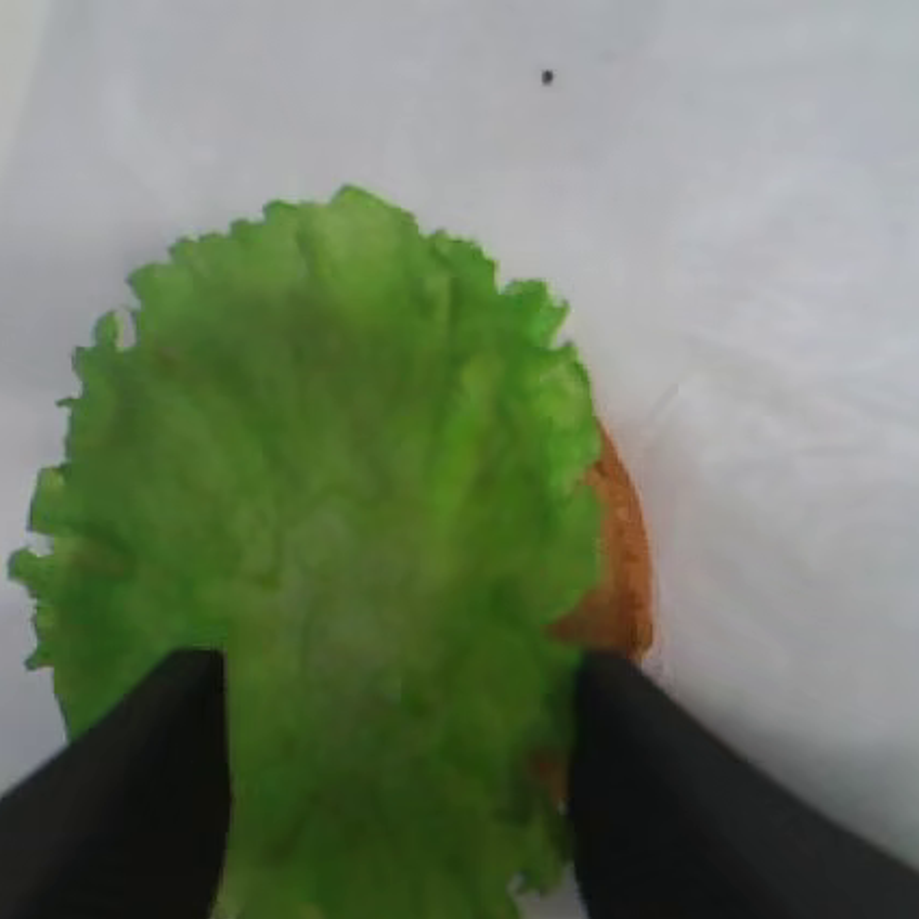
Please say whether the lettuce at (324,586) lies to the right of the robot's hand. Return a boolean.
false
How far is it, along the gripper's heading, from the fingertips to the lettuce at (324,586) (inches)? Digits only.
1.4
